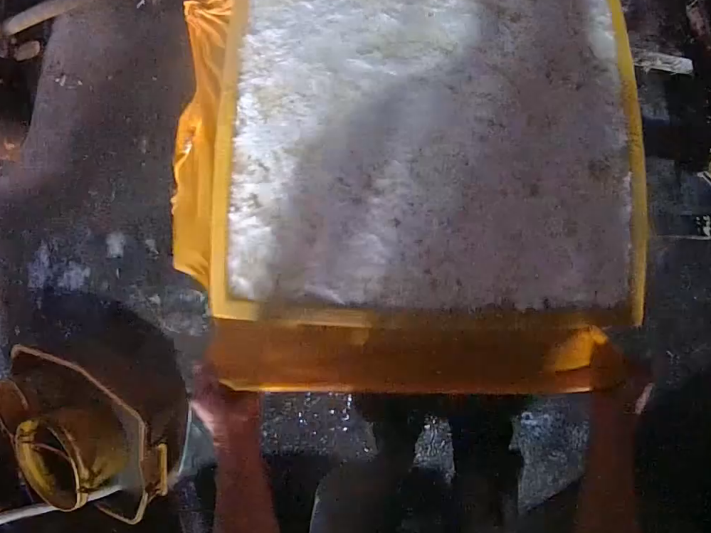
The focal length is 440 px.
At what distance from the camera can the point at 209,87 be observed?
2.067 ft

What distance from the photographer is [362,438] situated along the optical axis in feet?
3.705

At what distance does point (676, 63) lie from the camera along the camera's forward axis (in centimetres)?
65.9

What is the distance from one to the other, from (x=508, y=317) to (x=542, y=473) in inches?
33.17

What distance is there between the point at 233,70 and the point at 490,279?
0.425 m

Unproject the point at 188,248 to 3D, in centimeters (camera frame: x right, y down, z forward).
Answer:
(-26.4, -2.7, 66.0)

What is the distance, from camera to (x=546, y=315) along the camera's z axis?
0.506m

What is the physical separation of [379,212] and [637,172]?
0.347 metres

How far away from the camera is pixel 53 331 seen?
125.9 cm

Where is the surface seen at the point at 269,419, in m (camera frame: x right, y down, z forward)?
(-0.243, 0.440, 1.188)

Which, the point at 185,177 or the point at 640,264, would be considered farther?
the point at 185,177

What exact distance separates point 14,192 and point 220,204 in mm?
1302

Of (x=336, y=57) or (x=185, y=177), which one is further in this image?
(x=185, y=177)

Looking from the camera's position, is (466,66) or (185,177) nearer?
(466,66)

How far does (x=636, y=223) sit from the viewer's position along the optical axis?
0.480m

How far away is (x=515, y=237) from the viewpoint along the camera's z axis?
49.9 cm

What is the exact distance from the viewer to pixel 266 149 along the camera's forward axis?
20.85 inches

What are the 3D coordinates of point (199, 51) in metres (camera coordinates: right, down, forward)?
(-0.258, -0.350, 0.628)

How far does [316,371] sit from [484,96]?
424 millimetres

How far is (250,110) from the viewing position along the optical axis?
1.739 feet

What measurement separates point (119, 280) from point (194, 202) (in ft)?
2.439
